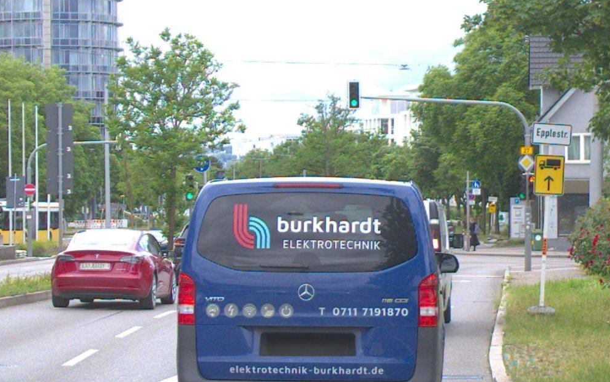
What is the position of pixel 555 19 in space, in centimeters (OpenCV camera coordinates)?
(352, -238, 2958)

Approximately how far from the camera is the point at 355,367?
13898 millimetres

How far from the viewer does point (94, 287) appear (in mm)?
36589

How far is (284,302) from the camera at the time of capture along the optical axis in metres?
13.9

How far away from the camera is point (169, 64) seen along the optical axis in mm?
65531

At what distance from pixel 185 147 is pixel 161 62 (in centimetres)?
300

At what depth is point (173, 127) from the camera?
64.7m

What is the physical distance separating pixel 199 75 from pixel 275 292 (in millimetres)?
51535

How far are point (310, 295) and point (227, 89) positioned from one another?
52870 millimetres

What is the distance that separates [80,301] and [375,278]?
24025 millimetres

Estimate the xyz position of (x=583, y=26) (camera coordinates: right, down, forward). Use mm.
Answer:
(3917, -2289, 29645)

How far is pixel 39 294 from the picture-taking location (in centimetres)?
3921

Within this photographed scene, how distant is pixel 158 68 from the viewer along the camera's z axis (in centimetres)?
6556

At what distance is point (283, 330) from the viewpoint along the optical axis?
13926 mm

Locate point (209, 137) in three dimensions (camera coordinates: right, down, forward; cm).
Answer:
(-290, -160, 6352)

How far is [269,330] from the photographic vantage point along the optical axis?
1394 centimetres

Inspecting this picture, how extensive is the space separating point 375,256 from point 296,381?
3.20 ft
